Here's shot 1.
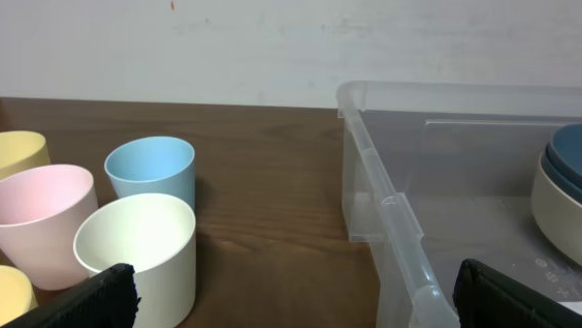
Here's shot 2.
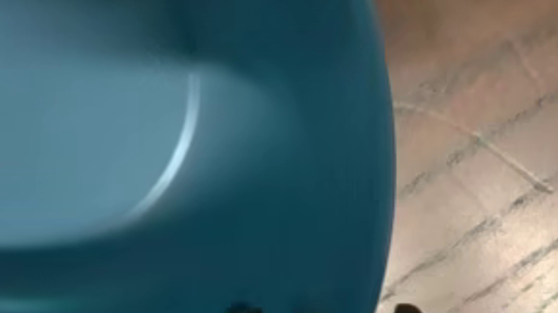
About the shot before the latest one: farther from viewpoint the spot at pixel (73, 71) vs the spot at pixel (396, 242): the spot at pixel (73, 71)
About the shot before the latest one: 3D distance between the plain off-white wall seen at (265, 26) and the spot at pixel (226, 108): 15.8 cm
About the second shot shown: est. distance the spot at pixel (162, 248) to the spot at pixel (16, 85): 4.9 cm
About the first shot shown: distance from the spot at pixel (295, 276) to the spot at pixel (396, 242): 16.1 cm
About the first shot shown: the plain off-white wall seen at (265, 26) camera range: 52.2 cm
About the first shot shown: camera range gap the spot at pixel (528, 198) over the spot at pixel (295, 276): 9.7 cm
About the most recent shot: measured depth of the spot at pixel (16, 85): 14.2 cm
